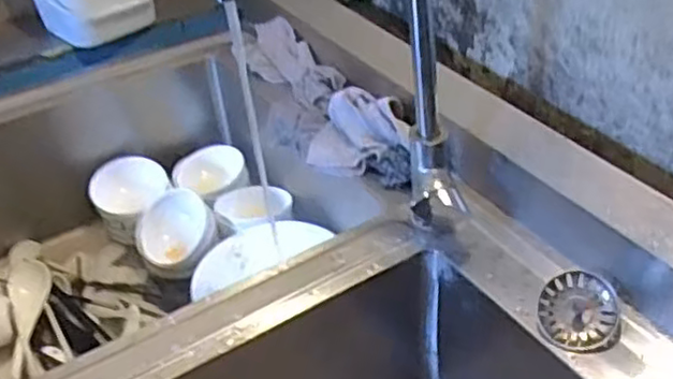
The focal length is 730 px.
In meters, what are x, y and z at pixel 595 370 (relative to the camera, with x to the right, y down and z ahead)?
(0.242, 0.170, 0.664)

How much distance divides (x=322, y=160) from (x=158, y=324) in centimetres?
32.3

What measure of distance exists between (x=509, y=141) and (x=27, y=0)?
0.941m

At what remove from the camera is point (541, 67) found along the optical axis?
0.834 metres

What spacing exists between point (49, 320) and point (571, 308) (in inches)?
28.77

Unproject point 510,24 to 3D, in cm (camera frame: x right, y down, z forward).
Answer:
(20.6, -19.6, 85.2)

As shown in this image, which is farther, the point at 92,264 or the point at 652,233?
the point at 92,264

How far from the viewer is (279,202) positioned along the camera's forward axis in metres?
1.124

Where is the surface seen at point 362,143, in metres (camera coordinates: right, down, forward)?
(0.035, -0.060, 0.948)

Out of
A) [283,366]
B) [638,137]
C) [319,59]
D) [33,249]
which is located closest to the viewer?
[638,137]

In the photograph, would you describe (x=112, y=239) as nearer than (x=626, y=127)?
No

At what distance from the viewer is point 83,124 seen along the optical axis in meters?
1.258

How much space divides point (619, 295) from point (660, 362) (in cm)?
7.8

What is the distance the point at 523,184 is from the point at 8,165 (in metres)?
0.847

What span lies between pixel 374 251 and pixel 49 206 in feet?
2.343

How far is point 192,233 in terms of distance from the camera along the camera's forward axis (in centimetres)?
111.0

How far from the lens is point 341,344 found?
91.6cm

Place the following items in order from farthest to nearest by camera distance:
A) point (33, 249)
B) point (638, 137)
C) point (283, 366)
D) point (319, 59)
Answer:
point (33, 249) > point (319, 59) > point (283, 366) > point (638, 137)

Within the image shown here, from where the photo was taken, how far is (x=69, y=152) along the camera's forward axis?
4.158 feet

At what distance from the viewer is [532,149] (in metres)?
0.760

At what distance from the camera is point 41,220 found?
1.288m

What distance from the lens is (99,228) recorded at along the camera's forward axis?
1.221 meters

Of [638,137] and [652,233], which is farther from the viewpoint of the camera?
[638,137]
